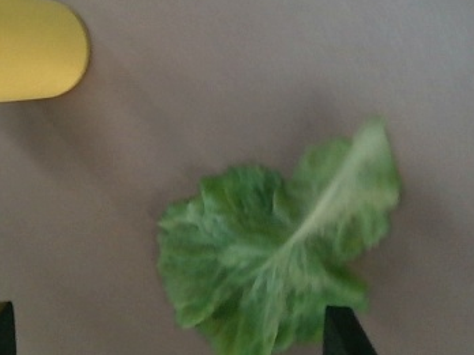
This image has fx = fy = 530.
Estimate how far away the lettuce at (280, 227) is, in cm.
31.2
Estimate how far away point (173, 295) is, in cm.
32.6
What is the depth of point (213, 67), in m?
0.314
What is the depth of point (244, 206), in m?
0.308
